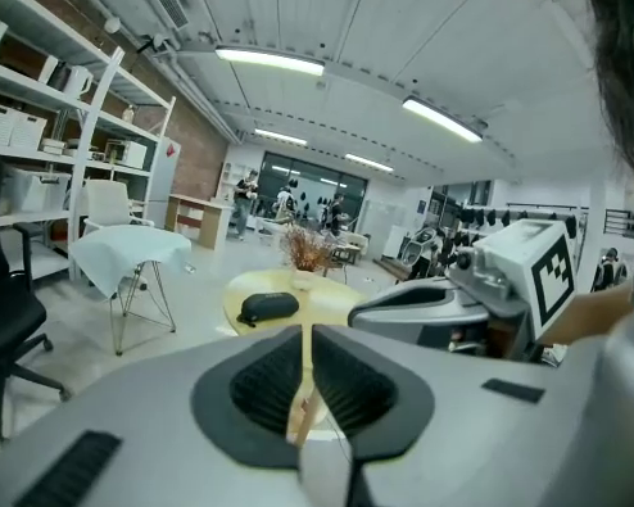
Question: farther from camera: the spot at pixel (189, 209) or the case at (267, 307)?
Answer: the spot at pixel (189, 209)

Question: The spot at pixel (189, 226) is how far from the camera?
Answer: 3.04 metres

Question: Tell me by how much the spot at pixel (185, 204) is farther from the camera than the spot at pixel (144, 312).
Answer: 1.70 metres

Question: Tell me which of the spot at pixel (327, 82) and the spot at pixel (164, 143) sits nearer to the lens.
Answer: the spot at pixel (164, 143)

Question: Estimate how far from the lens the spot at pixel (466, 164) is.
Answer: 3.22 metres

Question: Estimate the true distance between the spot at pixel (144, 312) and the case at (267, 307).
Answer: 1.41 metres

